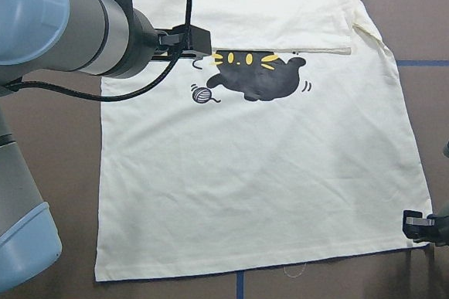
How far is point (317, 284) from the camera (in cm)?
77.3
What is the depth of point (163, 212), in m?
0.808
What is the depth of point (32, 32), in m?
0.360
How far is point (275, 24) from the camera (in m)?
0.918
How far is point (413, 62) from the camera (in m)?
0.902
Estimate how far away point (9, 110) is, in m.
0.862
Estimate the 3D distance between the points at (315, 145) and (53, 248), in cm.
49.2
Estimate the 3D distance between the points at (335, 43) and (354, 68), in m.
0.053
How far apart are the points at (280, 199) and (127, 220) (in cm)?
23.0
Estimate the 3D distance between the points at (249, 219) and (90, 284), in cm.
24.3
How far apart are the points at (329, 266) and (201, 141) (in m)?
0.271
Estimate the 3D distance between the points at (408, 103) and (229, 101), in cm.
28.9
